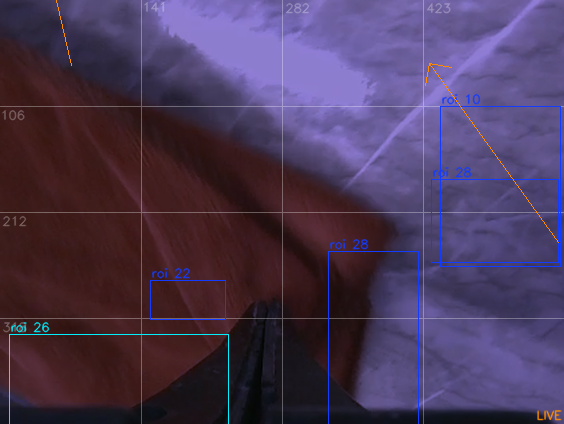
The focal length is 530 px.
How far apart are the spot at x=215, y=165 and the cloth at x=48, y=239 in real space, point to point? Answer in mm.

90

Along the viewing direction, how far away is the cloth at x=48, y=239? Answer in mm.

218

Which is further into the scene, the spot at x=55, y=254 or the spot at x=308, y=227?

spot at x=55, y=254

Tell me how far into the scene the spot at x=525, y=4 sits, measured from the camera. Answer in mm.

127

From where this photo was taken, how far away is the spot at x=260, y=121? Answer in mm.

167

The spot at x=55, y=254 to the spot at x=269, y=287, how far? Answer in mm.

101

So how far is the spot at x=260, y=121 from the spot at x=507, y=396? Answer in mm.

123

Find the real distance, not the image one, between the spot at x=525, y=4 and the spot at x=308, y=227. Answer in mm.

84

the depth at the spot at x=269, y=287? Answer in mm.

178

